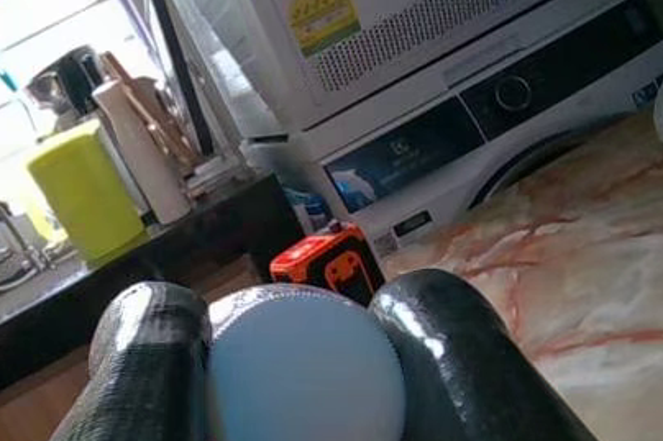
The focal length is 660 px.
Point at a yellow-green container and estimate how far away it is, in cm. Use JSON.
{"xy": [73, 169], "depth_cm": 105.8}
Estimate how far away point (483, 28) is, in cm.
91.6
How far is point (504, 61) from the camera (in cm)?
92.8
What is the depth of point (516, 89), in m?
0.931
